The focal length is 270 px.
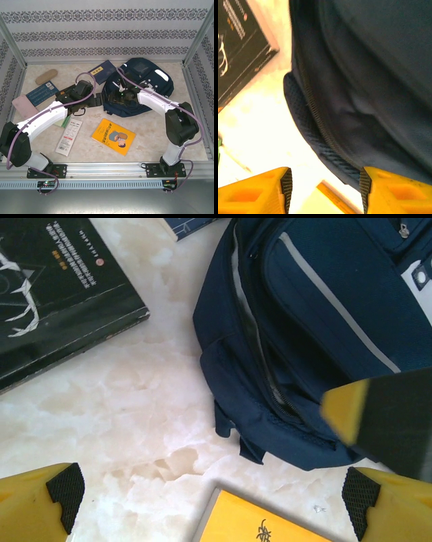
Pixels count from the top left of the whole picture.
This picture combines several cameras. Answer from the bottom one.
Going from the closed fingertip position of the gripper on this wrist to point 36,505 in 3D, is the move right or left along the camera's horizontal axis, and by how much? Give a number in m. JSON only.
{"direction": "left", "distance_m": 0.048}

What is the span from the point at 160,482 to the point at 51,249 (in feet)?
0.72

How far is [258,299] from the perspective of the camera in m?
0.24

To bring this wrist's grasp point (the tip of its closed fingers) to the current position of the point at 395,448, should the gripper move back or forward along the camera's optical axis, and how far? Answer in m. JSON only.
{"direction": "forward", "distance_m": 0.029}

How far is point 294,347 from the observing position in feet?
0.82

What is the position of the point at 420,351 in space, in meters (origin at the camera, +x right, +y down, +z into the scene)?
(0.239, -0.035, 0.299)

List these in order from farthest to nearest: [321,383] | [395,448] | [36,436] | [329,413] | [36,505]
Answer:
[321,383] > [36,436] > [329,413] > [395,448] > [36,505]

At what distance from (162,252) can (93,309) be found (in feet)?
0.32

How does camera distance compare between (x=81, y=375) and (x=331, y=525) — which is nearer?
(x=81, y=375)

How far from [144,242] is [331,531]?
1.178 feet

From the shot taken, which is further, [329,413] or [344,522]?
[344,522]

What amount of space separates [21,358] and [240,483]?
21.6 cm

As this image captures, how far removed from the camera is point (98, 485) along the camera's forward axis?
217 mm

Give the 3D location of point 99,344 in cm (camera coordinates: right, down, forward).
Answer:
(-9.9, -3.3, 23.5)

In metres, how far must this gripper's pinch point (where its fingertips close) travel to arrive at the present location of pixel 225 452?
0.17

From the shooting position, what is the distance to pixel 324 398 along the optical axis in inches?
6.75

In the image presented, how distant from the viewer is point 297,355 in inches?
9.86

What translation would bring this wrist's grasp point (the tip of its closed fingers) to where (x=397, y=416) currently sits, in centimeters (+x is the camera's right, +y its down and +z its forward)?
(8.7, -1.8, 3.0)

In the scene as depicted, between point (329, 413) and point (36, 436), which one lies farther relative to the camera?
point (36, 436)

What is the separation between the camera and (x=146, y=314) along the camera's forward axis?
0.24 metres

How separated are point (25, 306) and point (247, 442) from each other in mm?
217

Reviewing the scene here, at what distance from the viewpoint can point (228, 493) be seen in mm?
244

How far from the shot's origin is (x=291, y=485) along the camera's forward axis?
0.28 meters

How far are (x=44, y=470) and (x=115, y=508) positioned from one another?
6.13 inches

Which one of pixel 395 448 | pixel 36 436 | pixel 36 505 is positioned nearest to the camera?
pixel 36 505

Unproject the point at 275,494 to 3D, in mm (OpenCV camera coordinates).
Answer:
(65, 114, 267)

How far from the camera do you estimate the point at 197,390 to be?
0.846ft
